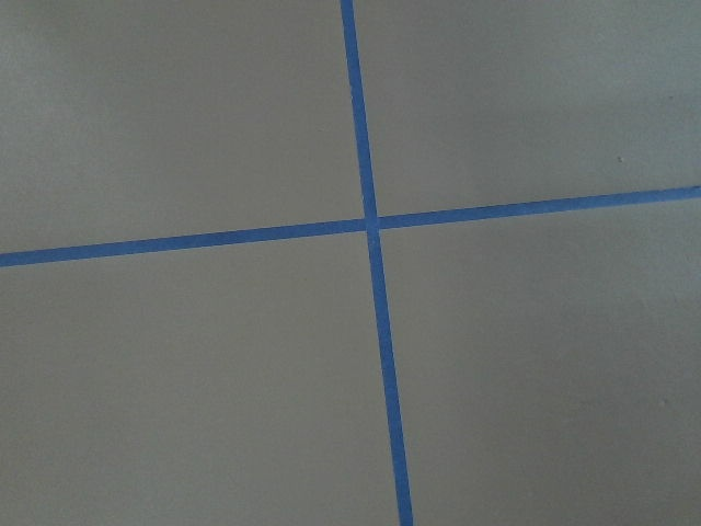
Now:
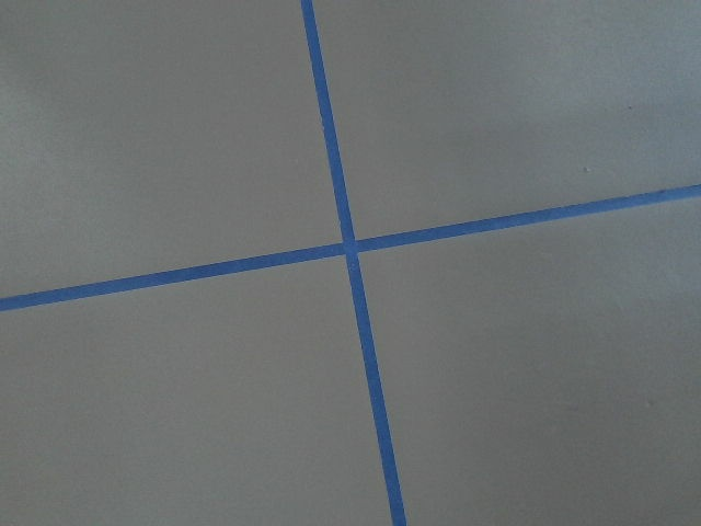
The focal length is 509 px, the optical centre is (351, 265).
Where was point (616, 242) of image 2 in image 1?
[644, 236]
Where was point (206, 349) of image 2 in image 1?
[219, 317]
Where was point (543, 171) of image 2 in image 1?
[576, 158]
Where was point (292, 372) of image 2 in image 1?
[305, 346]
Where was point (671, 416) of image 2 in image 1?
[686, 417]
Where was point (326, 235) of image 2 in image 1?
[348, 209]
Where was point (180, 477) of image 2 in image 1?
[186, 444]
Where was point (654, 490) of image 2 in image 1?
[662, 489]
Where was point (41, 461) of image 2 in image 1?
[46, 420]
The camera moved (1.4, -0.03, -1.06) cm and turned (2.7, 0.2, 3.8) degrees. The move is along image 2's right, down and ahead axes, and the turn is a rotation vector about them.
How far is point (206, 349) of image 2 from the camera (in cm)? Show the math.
In image 1: (219, 317)
Lens distortion: small
Corrected for the turn = (219, 317) rotated by (-2.7, -0.2, -3.8) degrees = (221, 350)
Parallax in x = 221 - 206 = 15 px
Pixels from centre = 221 - 351 = -130 px
Depth = (focal length * move right - pixels from centre * move ahead) / parallax = (509 * 1.4 - (-130) * (-1.06)) / 15 = (712.6 - 137.8) / 15 = 574.8 / 15 = 38.3 cm
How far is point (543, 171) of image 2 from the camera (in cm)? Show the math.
In image 1: (576, 158)
Lens distortion: small
Corrected for the turn = (576, 158) rotated by (-2.7, -0.2, -3.8) degrees = (565, 169)
Parallax in x = 565 - 543 = 22 px
Pixels from centre = 565 - 351 = 214 px
Depth = (focal length * move right - pixels from centre * move ahead) / parallax = (509 * 1.4 - 214 * (-1.06)) / 22 = (712.6 - (-226.84)) / 22 = 939.44 / 22 = 42.7 cm
